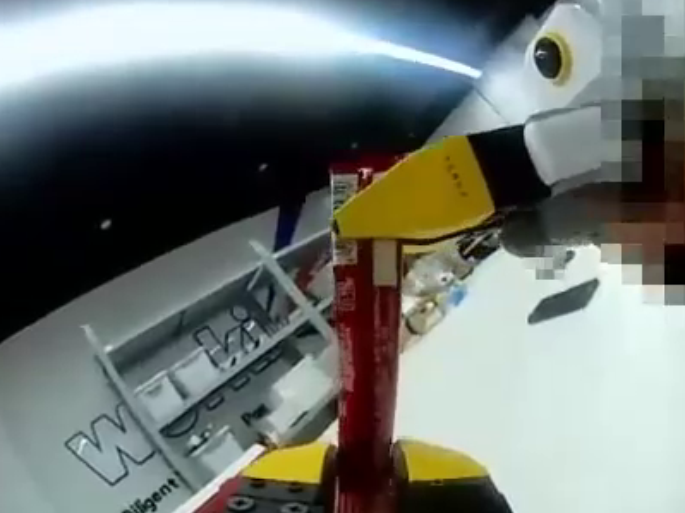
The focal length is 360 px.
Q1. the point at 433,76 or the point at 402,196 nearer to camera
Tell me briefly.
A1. The point at 402,196 is the nearer one.

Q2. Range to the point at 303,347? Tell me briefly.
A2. It's about 10.7 feet away.

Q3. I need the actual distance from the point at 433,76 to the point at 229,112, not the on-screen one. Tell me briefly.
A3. I'd say 9.1 feet.

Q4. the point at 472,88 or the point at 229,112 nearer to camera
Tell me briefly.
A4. The point at 229,112, by the look of it.

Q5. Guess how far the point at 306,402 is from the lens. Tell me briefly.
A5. 7.8 feet or so.

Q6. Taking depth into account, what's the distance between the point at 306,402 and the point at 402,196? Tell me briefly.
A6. Roughly 8.2 feet in a straight line.

